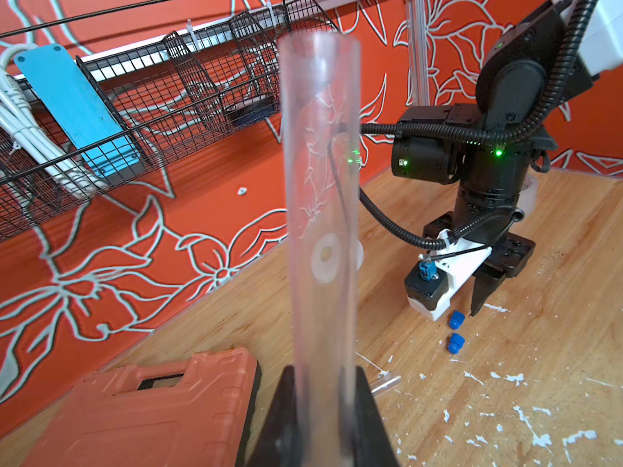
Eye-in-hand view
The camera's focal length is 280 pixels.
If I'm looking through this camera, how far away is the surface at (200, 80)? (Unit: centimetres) About 48.2 centimetres
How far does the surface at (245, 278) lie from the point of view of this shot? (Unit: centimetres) About 58.9 centimetres
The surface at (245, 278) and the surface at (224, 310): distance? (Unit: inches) About 3.0 inches
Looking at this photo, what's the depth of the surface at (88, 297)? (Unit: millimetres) About 503 millimetres
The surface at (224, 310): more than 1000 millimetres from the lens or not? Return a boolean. False
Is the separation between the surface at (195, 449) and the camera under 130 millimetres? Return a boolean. False
